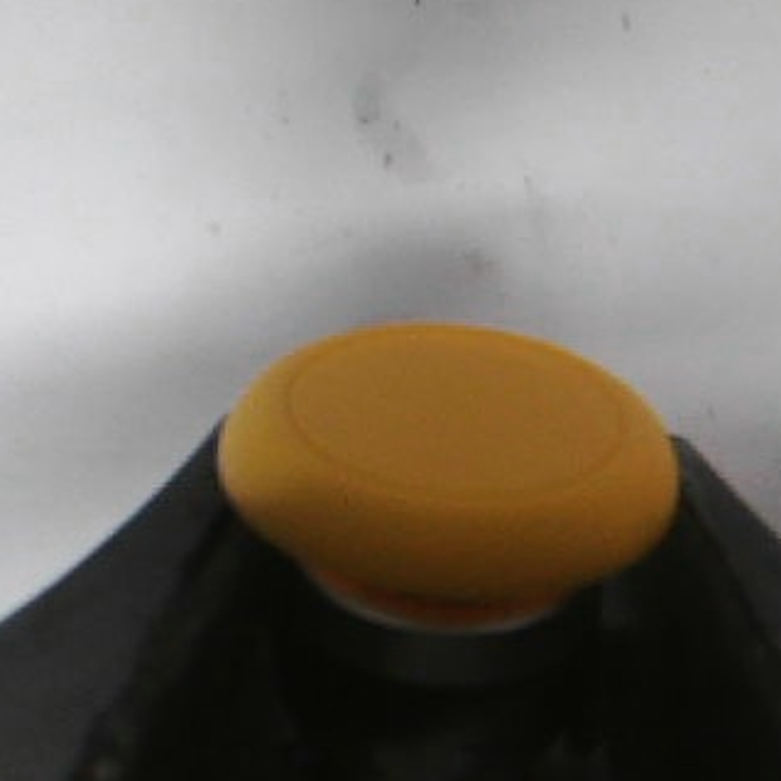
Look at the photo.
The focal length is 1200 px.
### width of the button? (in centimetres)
around 3.8 cm

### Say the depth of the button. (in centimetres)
around 9.6 cm

